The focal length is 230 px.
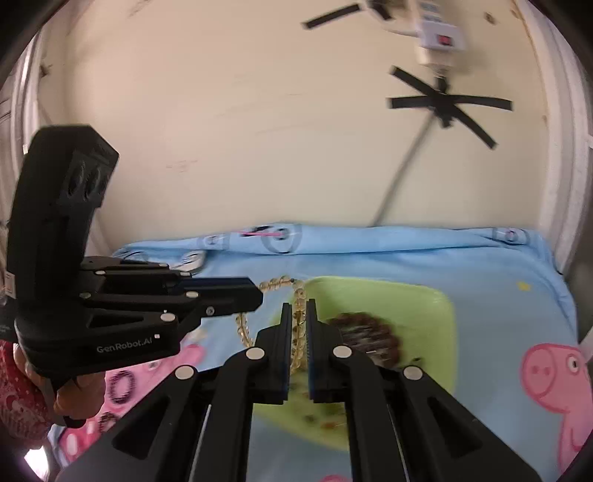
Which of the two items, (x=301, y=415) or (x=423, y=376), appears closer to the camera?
(x=423, y=376)

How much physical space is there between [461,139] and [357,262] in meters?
0.269

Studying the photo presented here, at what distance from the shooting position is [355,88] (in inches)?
10.50

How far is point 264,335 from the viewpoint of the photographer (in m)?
0.095

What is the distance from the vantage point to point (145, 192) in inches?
18.91

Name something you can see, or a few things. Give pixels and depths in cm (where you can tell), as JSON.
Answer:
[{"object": "wall", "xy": [469, 80]}, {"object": "dark brown bead bracelet", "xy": [364, 335]}, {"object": "tray", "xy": [426, 307], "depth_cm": 20.1}]

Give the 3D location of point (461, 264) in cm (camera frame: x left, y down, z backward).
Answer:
(-25.1, 1.7, -28.4)

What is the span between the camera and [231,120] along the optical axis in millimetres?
340

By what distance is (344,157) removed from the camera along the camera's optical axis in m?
0.332

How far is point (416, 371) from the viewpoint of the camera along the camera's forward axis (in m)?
0.066

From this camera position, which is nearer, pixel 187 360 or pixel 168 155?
pixel 187 360

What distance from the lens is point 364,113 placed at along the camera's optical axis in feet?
0.935

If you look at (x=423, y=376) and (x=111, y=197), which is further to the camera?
(x=111, y=197)

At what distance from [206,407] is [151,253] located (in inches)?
23.92

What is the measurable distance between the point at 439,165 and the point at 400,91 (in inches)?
5.12

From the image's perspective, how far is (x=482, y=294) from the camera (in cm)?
22.9

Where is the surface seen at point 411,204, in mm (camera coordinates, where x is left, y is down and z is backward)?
(-189, -80, -340)

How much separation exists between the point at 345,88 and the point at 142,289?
1.154 ft
